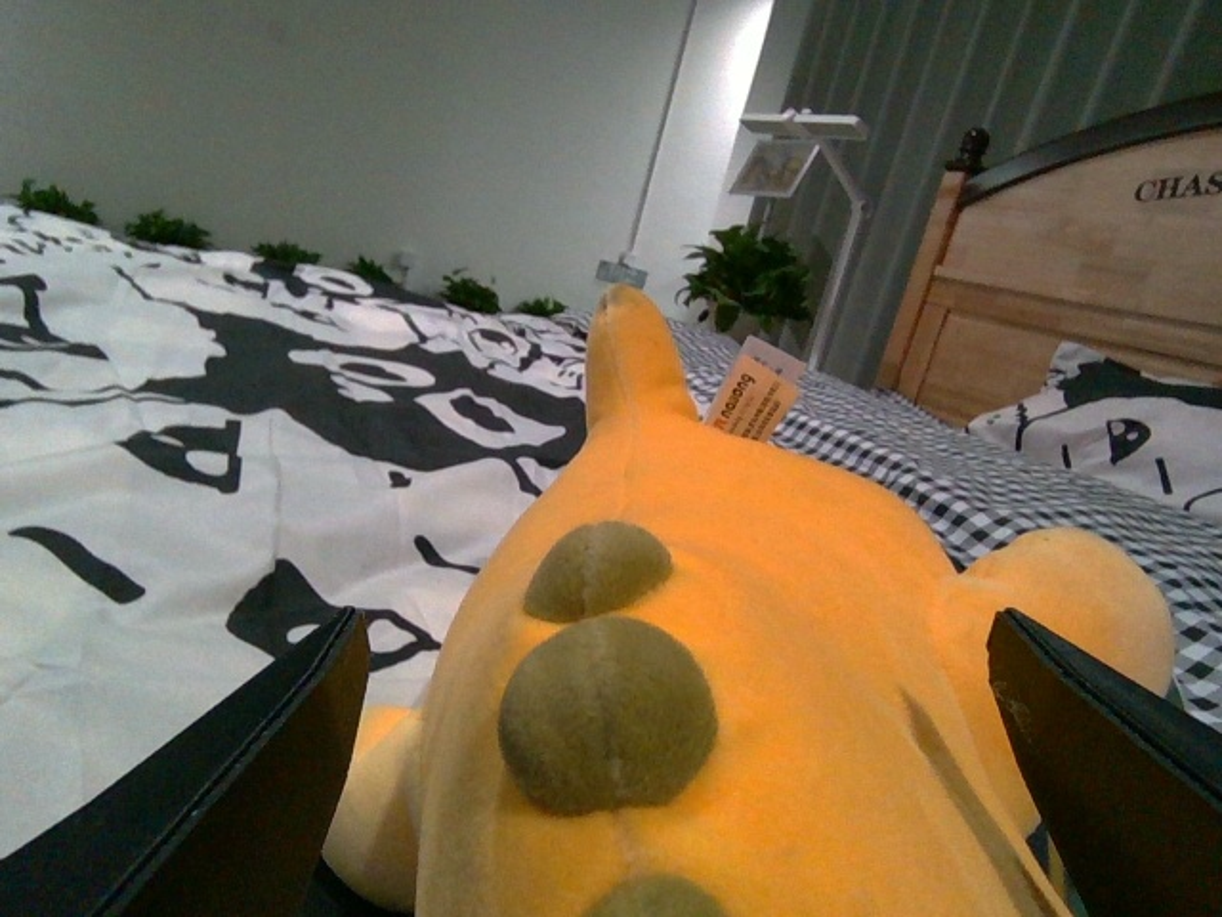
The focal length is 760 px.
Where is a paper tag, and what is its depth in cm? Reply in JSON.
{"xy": [753, 390], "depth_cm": 23.0}
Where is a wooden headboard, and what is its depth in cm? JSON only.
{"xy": [1070, 249], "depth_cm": 147.2}
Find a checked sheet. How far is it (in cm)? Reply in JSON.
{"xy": [898, 459], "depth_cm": 67.7}
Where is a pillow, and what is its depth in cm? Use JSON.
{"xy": [1125, 430], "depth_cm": 109.9}
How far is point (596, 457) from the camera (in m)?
0.194
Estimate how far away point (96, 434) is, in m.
0.376
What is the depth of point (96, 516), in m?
0.289
